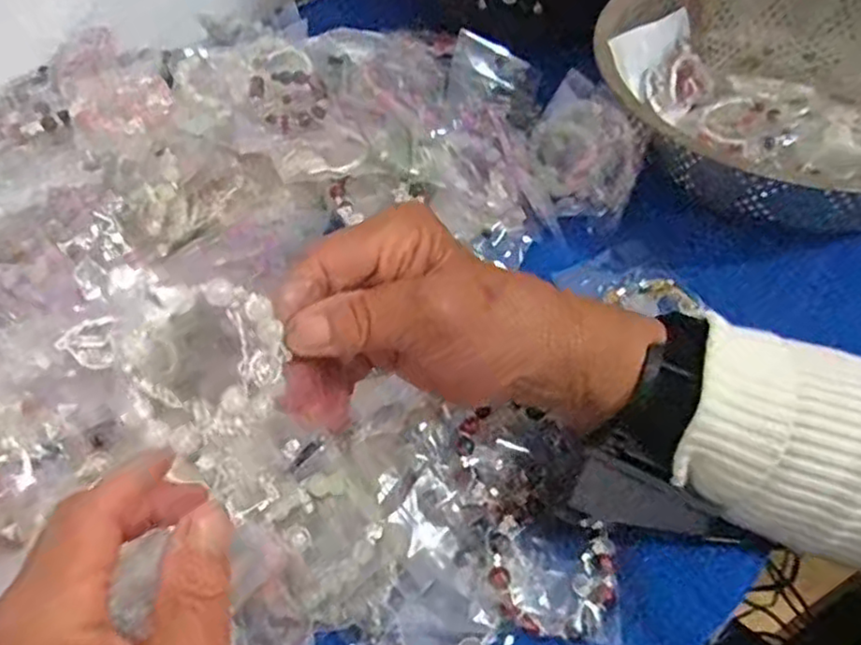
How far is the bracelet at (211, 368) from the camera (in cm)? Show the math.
Edges: (119, 358), (285, 358)
Real size ≈ 5.7 cm
Size in the image = 285 - 119 = 166 px
Focal length ≈ 690 px
Distance from the camera = focal length × real size / size in the image = 690 × 5.7 / 166 = 23.7 cm
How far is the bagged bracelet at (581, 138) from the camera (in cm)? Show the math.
Edges: (618, 102), (555, 214)
Real size ≈ 8.6 cm
Size in the image = √((618 - 555)² + (214 - 102)²) = 129 px
Distance from the camera = focal length × real size / size in the image = 690 × 8.6 / 129 = 46.0 cm
